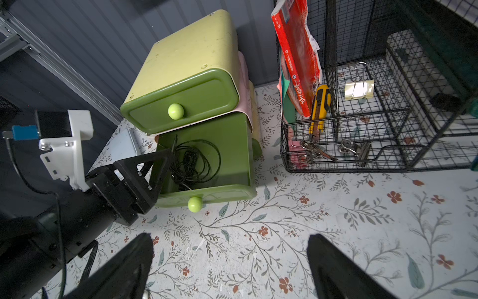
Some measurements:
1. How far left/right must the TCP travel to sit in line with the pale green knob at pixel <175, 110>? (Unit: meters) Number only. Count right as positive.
-0.09
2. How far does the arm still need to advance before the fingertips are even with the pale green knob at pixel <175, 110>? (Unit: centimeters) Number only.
19
